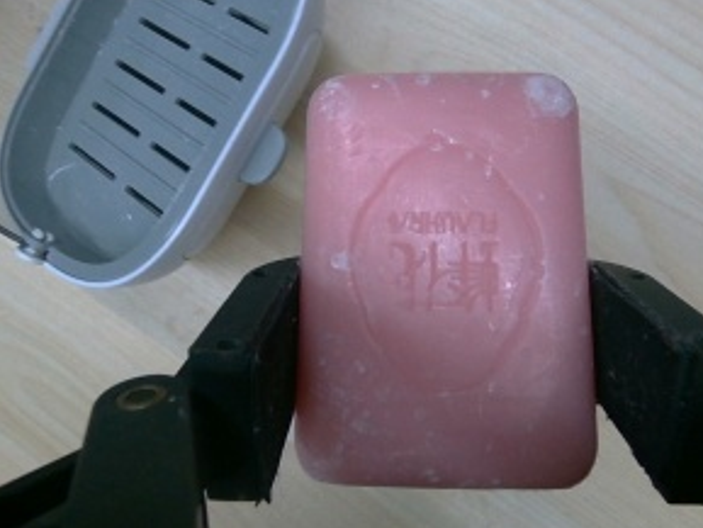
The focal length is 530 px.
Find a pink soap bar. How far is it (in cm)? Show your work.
Location: (443, 392)
Endpoints: (446, 74), (446, 485)
Apparent span = 485 − 74 = 411 px
Physical span ≈ 6.9 cm
Depth = focal length × physical span / apparent span = 530 × 6.9 / 411 = 8.9 cm
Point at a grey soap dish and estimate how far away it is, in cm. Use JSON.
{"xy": [122, 79], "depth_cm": 17.3}
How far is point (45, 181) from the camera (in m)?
0.18
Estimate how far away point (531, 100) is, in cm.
9.1
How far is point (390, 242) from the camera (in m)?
0.09
